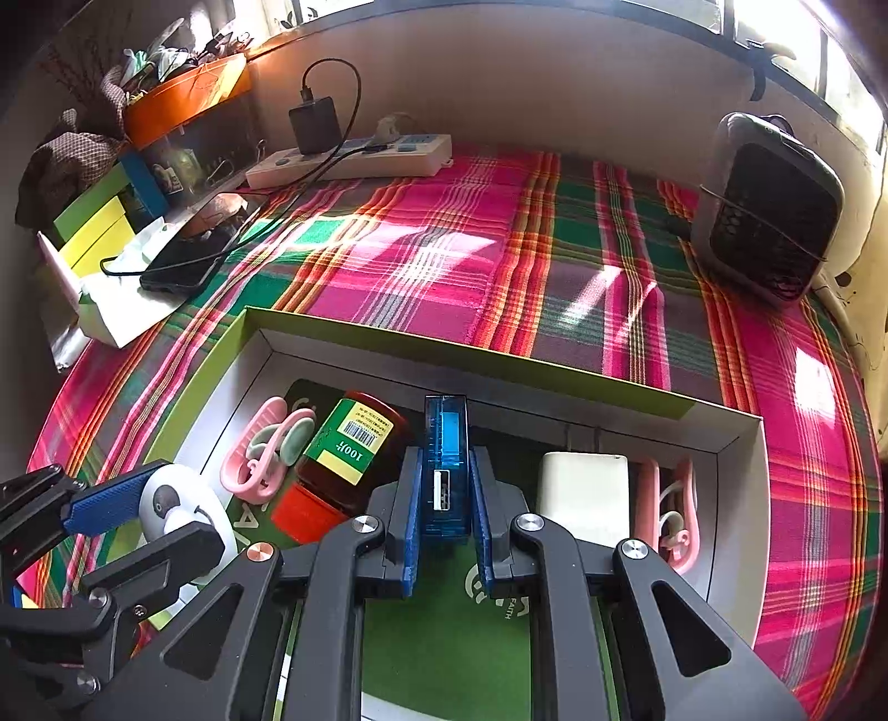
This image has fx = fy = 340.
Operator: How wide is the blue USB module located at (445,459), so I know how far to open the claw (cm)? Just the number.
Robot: 1.5
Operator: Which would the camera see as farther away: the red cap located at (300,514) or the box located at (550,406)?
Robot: box
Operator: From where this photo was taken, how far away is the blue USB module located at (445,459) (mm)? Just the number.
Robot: 109
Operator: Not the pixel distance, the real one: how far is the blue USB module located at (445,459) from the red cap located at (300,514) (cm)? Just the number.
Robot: 5.1
